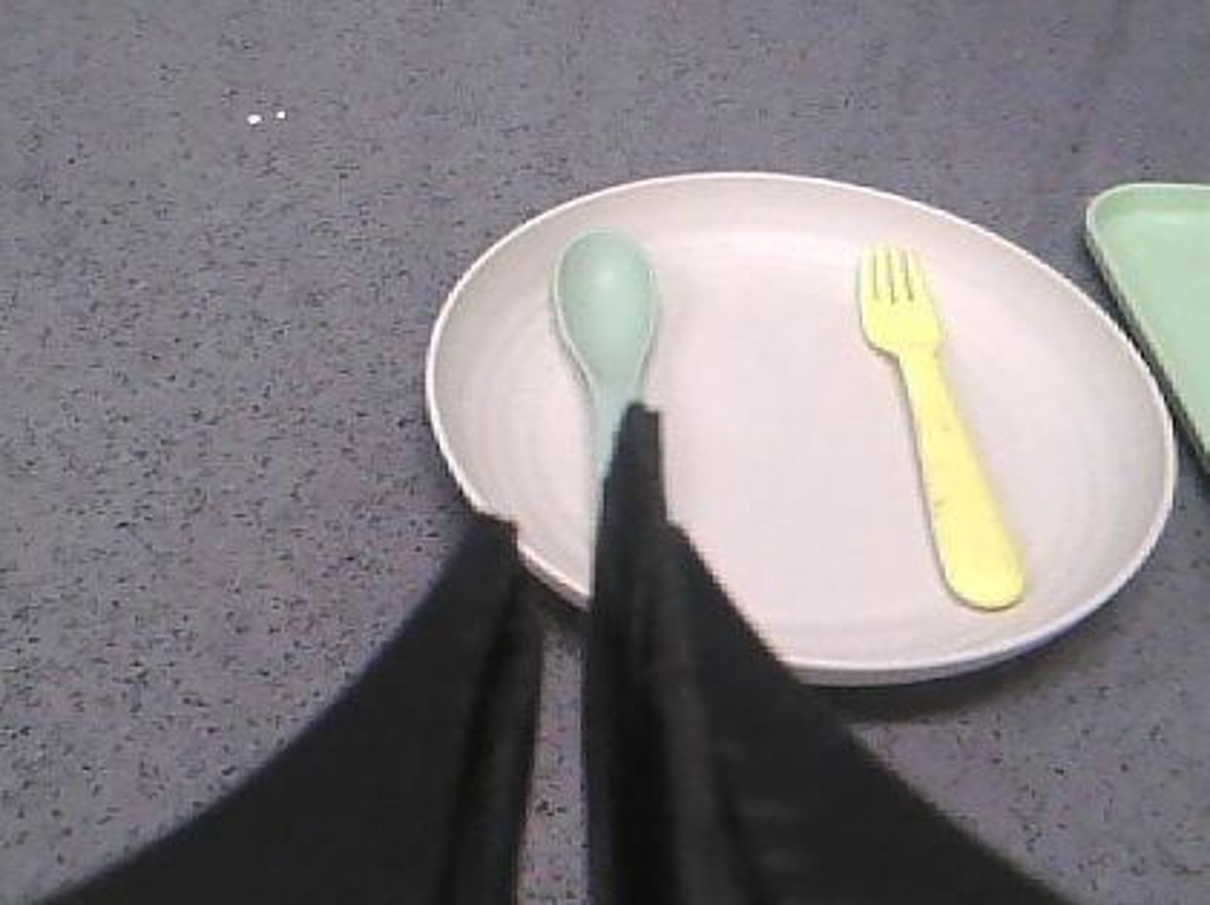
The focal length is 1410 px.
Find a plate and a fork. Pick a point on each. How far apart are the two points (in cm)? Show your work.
Plate: pixel (783, 420), depth ≈ 45.7 cm
Fork: pixel (975, 550), depth ≈ 40.3 cm
Gap in the image plane ≈ 5.7 cm
Depth gap = 45.7 − 40.3 = 5.4 cm
Total distance = √(gap in the image plane² + depth gap²) = √(5.7² + 5.4²) = 7.9 cm
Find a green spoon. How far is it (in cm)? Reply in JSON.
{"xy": [605, 291], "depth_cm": 47.7}
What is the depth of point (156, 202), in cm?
54.3
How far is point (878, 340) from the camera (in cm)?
48.2
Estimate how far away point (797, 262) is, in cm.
51.0
